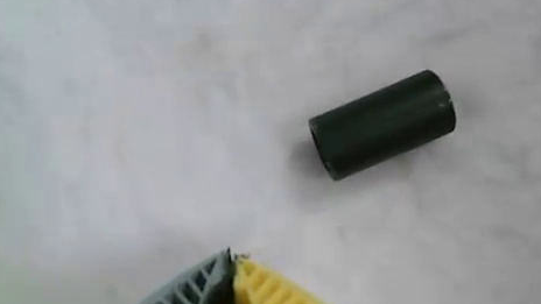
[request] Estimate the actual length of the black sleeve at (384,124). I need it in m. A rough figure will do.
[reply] 0.04 m
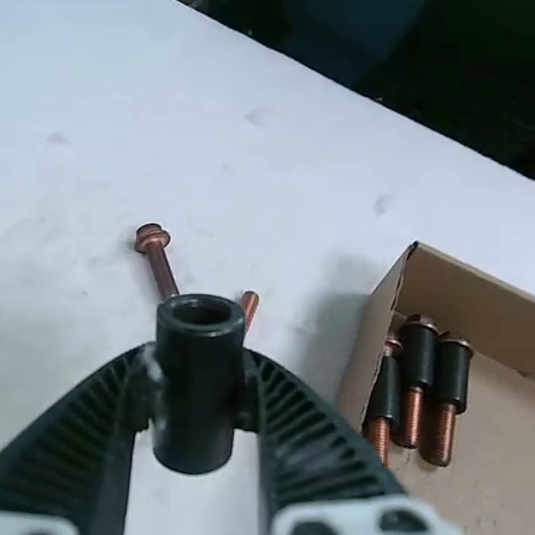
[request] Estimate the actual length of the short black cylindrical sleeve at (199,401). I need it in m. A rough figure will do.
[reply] 0.04 m
